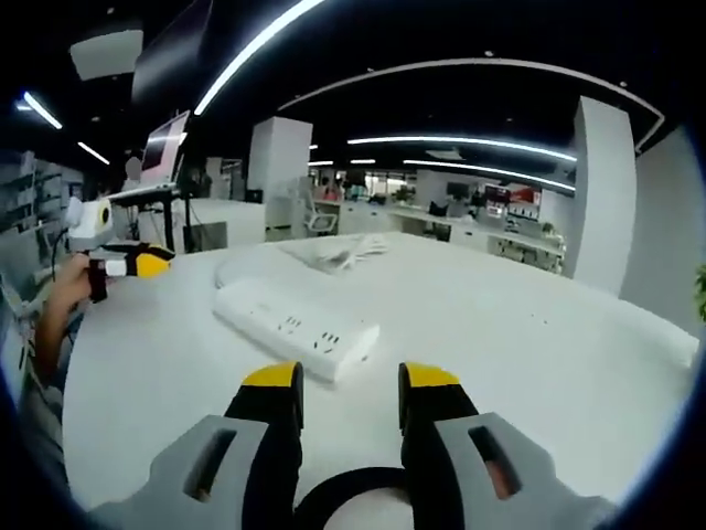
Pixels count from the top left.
lens-to-spot at (186, 317) distance:
0.239 m
front-most of the spot at (408, 360), the spot at (409, 426):
The spot at (409, 426)
3D dist the spot at (409, 426) to the spot at (211, 329):
0.243 m
